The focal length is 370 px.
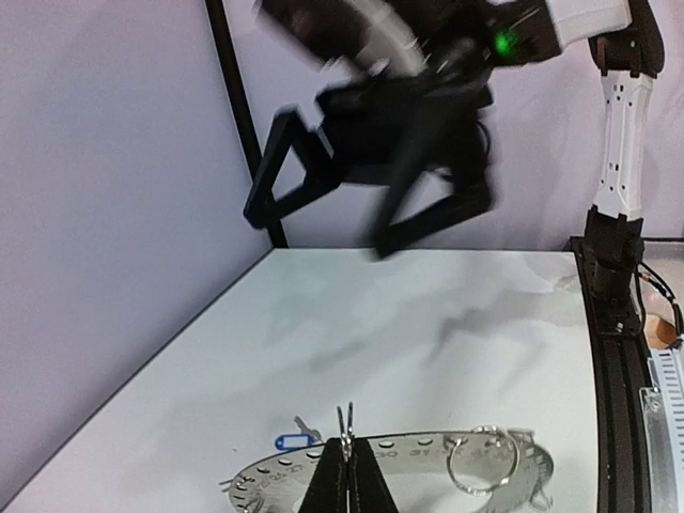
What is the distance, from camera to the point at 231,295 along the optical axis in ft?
2.543

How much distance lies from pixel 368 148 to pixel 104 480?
528 mm

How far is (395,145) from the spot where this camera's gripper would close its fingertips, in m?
0.167

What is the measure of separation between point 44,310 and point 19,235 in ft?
0.415

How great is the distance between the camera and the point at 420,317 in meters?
0.561

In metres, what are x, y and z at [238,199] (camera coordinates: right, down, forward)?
(-0.233, -0.144, 0.869)

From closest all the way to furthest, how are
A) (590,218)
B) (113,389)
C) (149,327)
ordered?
1. (590,218)
2. (113,389)
3. (149,327)

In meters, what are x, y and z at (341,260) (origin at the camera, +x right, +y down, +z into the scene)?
(0.016, 0.005, 0.804)

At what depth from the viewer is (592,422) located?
30.5cm

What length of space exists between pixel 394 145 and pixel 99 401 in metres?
0.656

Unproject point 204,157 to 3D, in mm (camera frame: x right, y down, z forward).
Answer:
(-288, -224, 763)

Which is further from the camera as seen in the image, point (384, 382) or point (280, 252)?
point (280, 252)

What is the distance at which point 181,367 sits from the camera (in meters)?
0.582

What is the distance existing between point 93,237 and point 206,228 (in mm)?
275

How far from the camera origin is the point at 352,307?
635 mm

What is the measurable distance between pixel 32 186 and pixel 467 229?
2.726 ft

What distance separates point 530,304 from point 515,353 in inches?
4.58

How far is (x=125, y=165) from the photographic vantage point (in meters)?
0.590

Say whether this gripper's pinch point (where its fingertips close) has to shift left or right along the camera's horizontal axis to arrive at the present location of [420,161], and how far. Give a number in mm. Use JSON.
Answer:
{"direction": "right", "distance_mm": 33}

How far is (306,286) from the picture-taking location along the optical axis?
0.735 meters

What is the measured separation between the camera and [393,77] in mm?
177

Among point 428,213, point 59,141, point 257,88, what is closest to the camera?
point 428,213

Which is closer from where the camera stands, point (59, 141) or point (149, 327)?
point (59, 141)

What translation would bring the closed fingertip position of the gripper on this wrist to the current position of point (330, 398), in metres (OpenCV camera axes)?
(-0.007, 0.129, 0.363)

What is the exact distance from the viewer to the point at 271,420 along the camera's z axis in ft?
1.444

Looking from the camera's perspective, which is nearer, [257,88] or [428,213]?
[428,213]

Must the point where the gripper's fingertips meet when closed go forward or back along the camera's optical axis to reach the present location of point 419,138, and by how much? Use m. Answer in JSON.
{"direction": "forward", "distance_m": 0.054}
